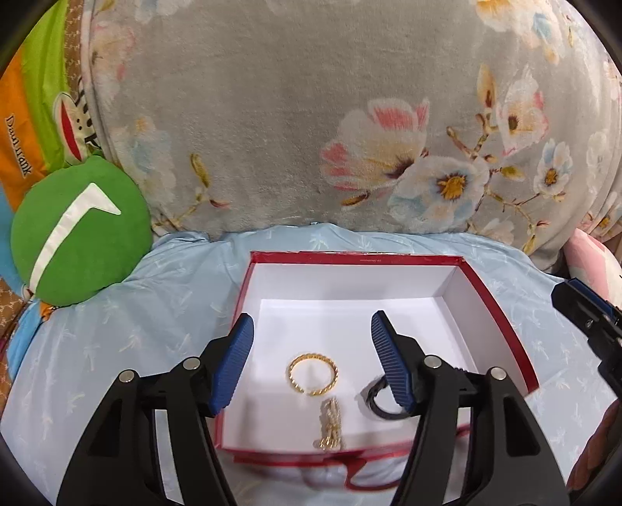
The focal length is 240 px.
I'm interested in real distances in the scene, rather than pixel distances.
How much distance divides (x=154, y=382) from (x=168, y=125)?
415mm

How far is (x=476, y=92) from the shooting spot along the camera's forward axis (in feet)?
0.845

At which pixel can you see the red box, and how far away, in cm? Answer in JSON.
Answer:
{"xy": [498, 313], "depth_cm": 23.9}

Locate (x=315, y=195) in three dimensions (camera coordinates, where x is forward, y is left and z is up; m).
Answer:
(0.431, -0.008, 0.105)

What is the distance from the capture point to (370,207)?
1.463 ft

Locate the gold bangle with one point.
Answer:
(313, 375)

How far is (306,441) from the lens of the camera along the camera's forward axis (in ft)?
0.637

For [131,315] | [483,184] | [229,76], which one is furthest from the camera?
[483,184]

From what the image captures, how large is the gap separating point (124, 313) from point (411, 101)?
0.573m

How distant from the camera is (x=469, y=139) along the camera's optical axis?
323 mm

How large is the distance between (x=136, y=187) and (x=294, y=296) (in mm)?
418

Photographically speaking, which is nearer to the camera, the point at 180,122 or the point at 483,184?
the point at 180,122

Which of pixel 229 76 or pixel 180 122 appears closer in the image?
pixel 229 76

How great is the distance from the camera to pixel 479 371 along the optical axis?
0.249 meters

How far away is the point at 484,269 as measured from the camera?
40.1 cm

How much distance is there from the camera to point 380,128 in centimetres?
32.8

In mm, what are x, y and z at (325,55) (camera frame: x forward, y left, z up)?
(249, -20, 273)

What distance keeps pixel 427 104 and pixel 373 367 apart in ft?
1.288

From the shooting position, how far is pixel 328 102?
0.304 metres
